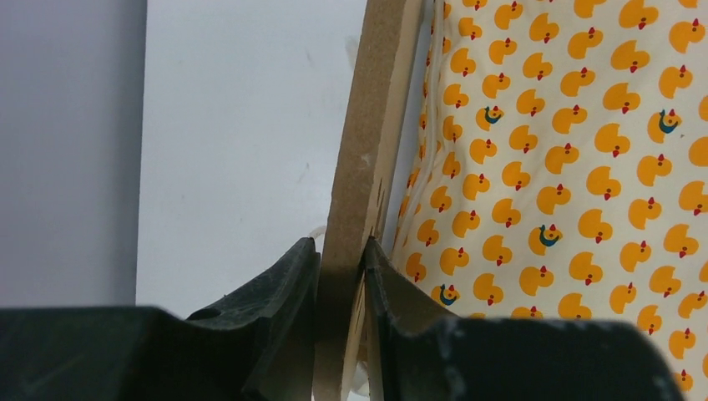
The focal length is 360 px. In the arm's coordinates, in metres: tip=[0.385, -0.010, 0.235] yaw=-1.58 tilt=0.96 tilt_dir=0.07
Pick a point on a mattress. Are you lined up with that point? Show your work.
Mattress: pixel (552, 229)
Going straight down, the gripper lands at: (339, 246)
Offset right in the image ~ 0.135 m
Offset up in the image ~ 0.008 m
Image right, in the arm's axes = (cos(yaw), sin(yaw)) = (cos(-1.58), sin(-1.58)) = (-0.009, -1.000)
Image up, in the arm's axes = (-sin(yaw), cos(yaw)) = (1.000, -0.009)
Move = offset right * image right + offset up * image up = 0.135 * (-0.009, -1.000) + 0.008 * (1.000, -0.009) = (0.007, -0.135) m
New position = tip + move = (0.385, -0.010) + (0.007, -0.135) = (0.392, -0.145) m
Length of the move = sqrt(0.007**2 + (-0.135)**2) = 0.135 m
Lined up (within 0.02 m)? 0.135 >= 0.02, so no
